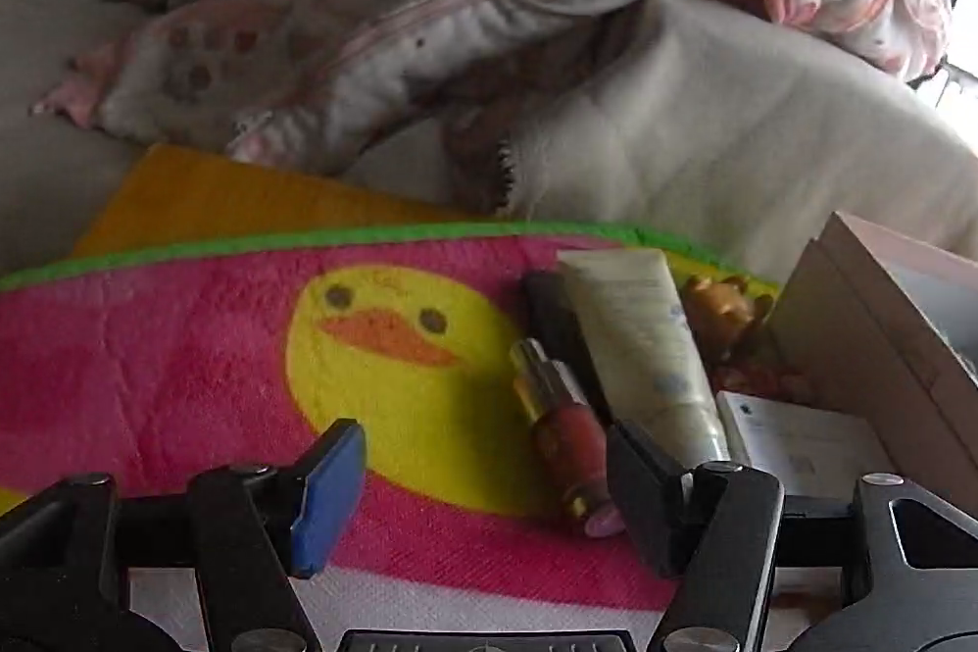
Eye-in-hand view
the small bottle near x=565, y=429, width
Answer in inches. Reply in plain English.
The small bottle near x=565, y=429 is approximately 0.8 in in width.
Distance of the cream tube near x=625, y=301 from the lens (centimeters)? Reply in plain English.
From the lens, the cream tube near x=625, y=301 is about 27.0 cm away.
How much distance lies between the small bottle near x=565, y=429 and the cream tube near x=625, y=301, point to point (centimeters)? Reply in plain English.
The estimated distance from the cream tube near x=625, y=301 to the small bottle near x=565, y=429 is 7.3 cm.
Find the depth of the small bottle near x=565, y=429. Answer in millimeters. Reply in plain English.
The small bottle near x=565, y=429 appears at a camera distance of 212 mm.
